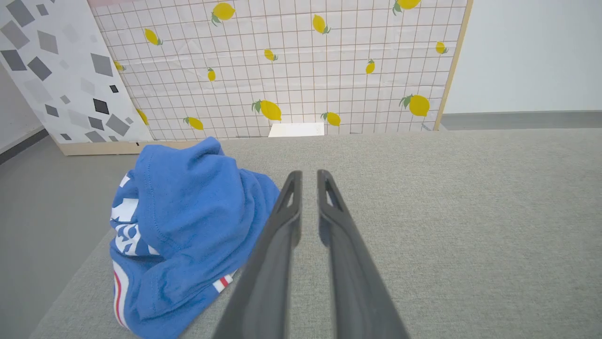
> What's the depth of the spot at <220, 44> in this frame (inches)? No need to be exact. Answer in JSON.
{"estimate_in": 29}
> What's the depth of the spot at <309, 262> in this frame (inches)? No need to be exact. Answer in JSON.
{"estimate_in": 9}
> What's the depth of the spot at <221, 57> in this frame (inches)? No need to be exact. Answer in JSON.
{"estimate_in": 30}
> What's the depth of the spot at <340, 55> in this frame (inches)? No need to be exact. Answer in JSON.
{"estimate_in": 29}
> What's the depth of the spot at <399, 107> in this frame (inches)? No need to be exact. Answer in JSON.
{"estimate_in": 33}
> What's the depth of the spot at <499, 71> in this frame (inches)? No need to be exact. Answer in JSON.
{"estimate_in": 35}
